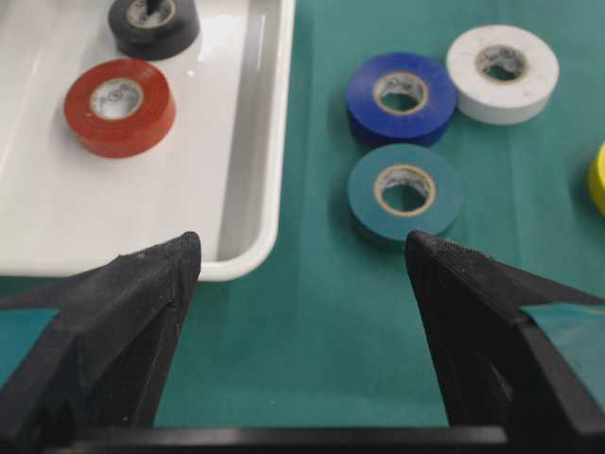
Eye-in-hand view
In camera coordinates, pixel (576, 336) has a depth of 93 millimetres.
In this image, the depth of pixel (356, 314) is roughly 357 millimetres.
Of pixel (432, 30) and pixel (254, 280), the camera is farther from pixel (432, 30).
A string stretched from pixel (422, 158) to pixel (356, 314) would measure 109 millimetres.
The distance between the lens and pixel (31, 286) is 374 millimetres.
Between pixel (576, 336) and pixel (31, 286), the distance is 350 millimetres.
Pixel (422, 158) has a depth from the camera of 385 millimetres.
